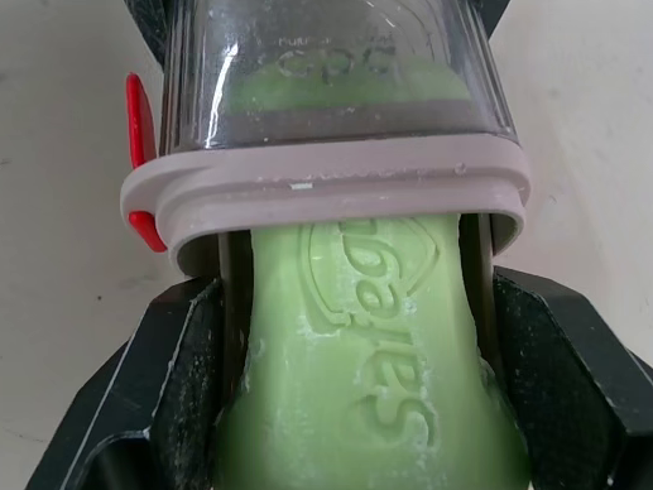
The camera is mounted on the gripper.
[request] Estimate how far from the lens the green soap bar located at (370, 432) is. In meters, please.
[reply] Approx. 0.068 meters
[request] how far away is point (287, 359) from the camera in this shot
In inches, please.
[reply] Approx. 2.8 inches
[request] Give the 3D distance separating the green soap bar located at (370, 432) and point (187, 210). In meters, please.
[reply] Approx. 0.041 meters
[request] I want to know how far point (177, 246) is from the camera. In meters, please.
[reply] Approx. 0.071 meters
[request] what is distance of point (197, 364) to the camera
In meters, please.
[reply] Approx. 0.073 meters
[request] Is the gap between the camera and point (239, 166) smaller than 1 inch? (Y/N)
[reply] N
